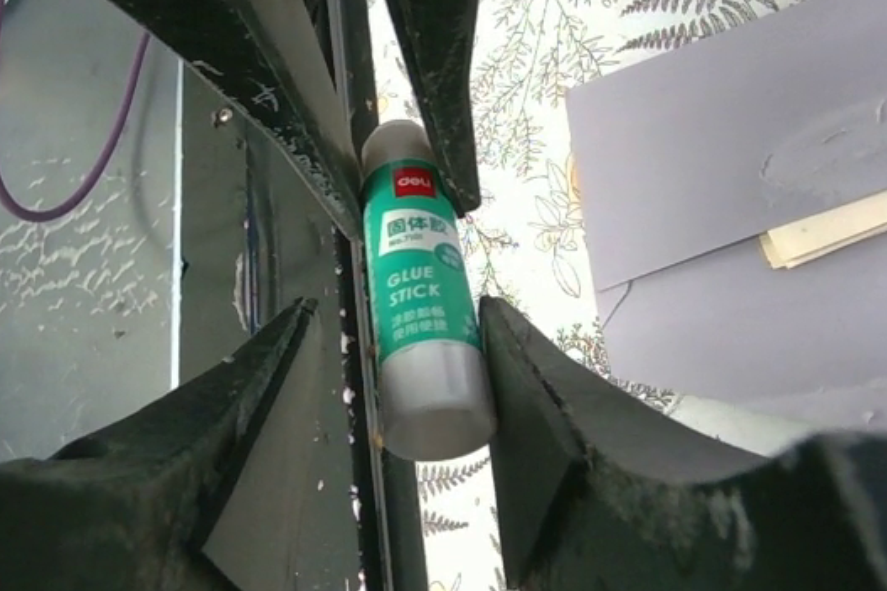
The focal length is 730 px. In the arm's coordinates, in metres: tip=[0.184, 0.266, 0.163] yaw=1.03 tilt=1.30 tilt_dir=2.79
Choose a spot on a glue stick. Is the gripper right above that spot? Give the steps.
Glue stick: pixel (438, 404)
Where the gripper would land: (398, 313)
Gap right in the picture ~ 0.020 m
Gap up in the picture ~ -0.022 m
Picture right, in the arm's axes = (cos(yaw), sin(yaw)) = (cos(1.03), sin(1.03)) = (0.515, 0.857)
Picture up, in the arm's axes = (-sin(yaw), cos(yaw)) = (-0.857, 0.515)
Move = gap right * picture right + gap up * picture up = 0.020 * (0.515, 0.857) + (-0.022) * (-0.857, 0.515) = (0.029, 0.006) m
Goal = tip + move = (0.184, 0.266) + (0.029, 0.006) = (0.213, 0.272) m
Length of the move = sqrt(0.029**2 + 0.006**2) = 0.030 m
Lined up (within 0.02 m)? 0.030 >= 0.02, so no
